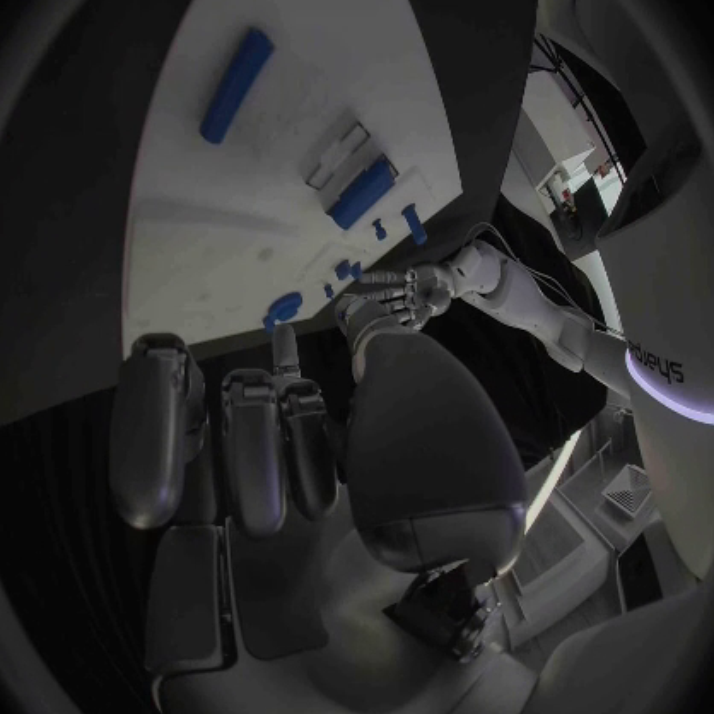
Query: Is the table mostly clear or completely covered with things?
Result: Mostly clear
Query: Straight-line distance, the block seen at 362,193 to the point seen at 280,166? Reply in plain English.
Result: Looks like 7 cm.
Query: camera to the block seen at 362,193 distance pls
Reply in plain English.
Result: Roughly 18 cm from the viewpoint.
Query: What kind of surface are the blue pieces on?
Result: A pale, flat tabletop
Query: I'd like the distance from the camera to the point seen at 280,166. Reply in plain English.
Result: About 14 cm.
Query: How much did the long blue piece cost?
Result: Can't tell from the photo
